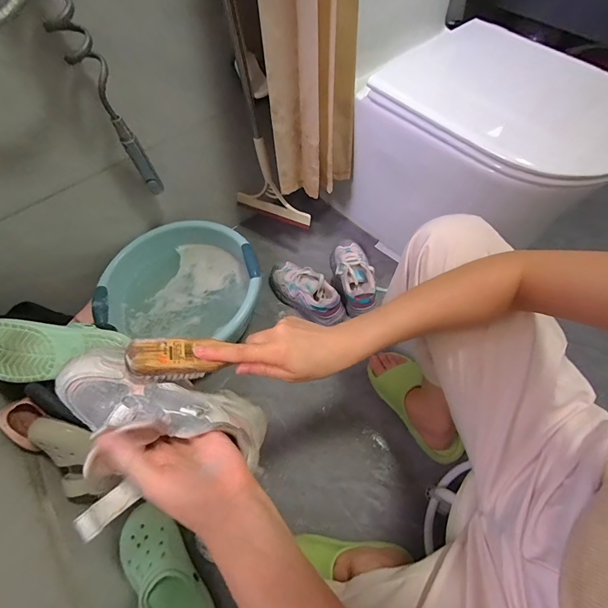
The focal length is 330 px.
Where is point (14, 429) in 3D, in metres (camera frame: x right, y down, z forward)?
(-0.498, 0.215, 0.581)

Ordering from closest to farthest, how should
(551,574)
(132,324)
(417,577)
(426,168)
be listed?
(551,574) < (417,577) < (426,168) < (132,324)

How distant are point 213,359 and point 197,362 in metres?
0.016

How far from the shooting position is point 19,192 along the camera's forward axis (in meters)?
0.623

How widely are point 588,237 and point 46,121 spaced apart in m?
1.465

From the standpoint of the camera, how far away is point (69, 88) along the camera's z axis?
1.776 feet

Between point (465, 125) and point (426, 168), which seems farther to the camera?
point (465, 125)

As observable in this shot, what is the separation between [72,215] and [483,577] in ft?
3.079

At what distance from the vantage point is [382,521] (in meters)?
0.651

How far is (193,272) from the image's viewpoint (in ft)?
2.772

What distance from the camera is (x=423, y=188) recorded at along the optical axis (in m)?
0.727

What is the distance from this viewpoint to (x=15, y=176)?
0.598 meters

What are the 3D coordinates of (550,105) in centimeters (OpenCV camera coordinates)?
(66.1, -53.2, 85.5)

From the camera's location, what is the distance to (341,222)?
0.984 m

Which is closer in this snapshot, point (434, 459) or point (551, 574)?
point (551, 574)

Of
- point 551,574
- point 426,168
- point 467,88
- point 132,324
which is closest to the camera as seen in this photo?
point 551,574

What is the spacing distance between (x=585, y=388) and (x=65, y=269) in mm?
1008

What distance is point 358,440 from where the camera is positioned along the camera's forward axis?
2.412 ft

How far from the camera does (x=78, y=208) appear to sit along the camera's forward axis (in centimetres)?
71.5

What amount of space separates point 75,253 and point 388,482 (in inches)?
33.98

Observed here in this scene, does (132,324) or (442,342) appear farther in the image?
(132,324)

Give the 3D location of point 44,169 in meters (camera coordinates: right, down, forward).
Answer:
(-0.489, -0.255, 0.619)

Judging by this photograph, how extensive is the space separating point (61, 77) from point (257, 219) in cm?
57.2
